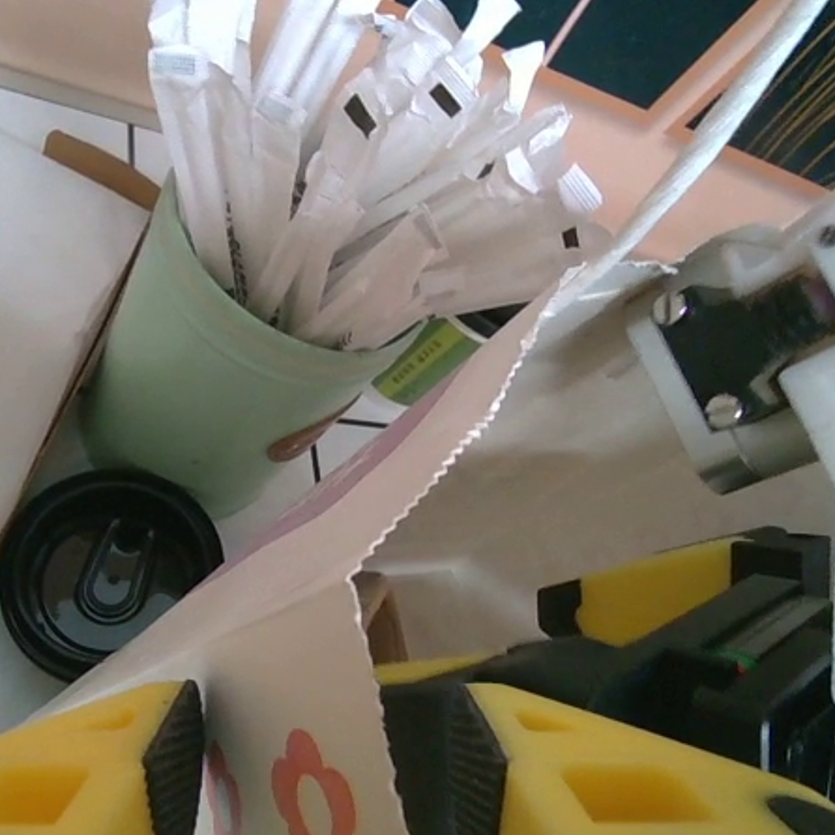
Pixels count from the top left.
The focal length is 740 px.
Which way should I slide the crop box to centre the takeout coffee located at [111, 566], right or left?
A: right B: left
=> B
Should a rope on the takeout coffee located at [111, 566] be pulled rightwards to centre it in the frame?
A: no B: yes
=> B
